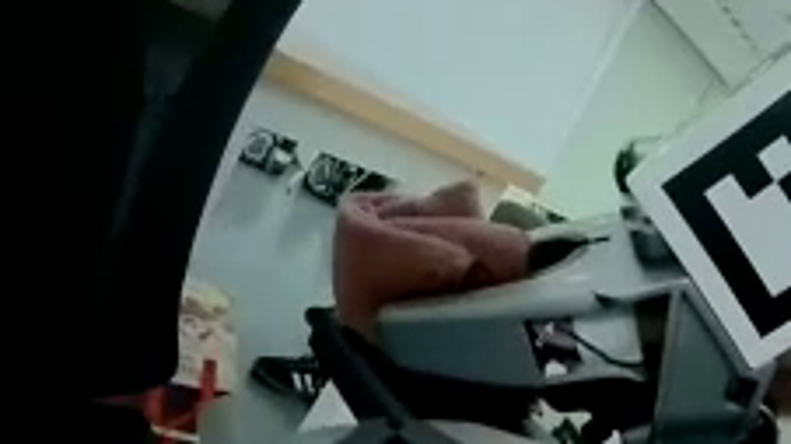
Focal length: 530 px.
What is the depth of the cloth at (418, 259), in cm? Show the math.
True size ≈ 7.8 cm
Opposite edges: (335, 268), (526, 249)
Size in pixels = √((526 − 335)² + (268 − 249)²) = 192 px
Depth = focal length × true size / size in pixels = 530 × 7.8 / 192 = 21.5 cm
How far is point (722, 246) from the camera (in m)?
0.128
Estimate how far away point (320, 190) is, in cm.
255.3
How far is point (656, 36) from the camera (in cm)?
400.1
